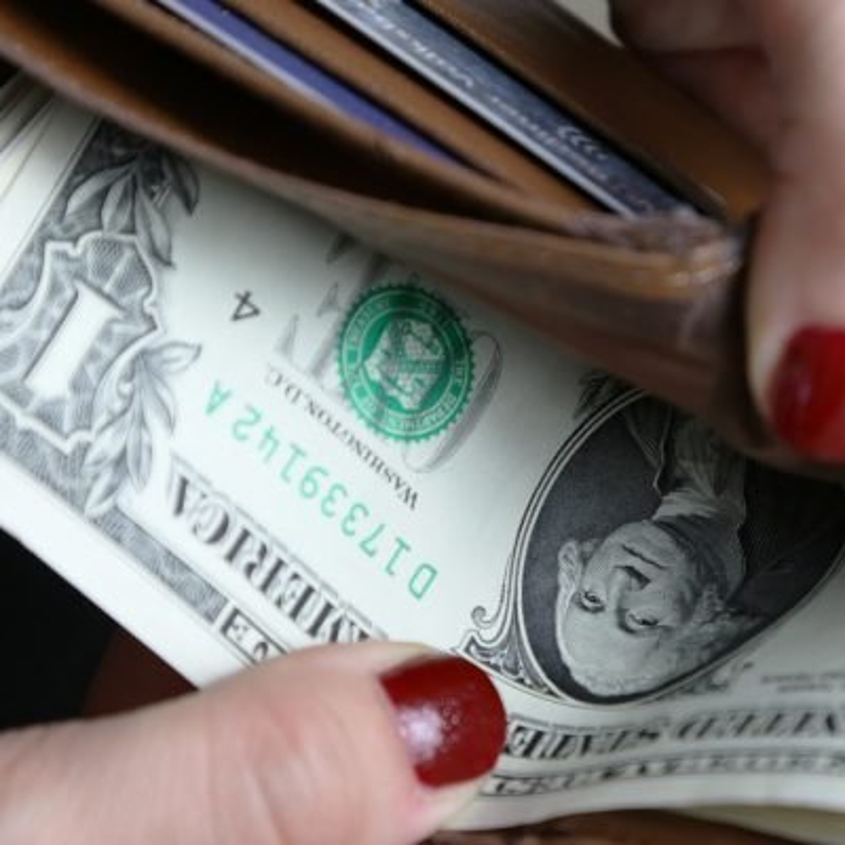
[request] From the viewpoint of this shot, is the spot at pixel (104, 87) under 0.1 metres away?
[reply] nope
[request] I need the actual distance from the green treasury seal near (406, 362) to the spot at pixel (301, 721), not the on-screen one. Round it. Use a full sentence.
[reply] As the crow flies, the green treasury seal near (406, 362) to the spot at pixel (301, 721) is 0.04 metres.
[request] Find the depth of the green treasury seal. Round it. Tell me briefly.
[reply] The depth of the green treasury seal is 0.22 metres.
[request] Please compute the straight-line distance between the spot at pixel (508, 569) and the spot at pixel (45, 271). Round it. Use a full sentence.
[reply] The distance from the spot at pixel (508, 569) to the spot at pixel (45, 271) is 0.06 metres.
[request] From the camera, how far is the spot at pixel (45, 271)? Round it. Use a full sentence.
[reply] From the lens, the spot at pixel (45, 271) is about 0.22 metres away.
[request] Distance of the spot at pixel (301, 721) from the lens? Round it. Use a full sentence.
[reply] Looking through the camera, the spot at pixel (301, 721) is about 0.20 metres away.
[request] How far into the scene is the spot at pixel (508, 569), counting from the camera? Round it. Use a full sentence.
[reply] From the look of it, the spot at pixel (508, 569) is 0.22 metres from the camera.
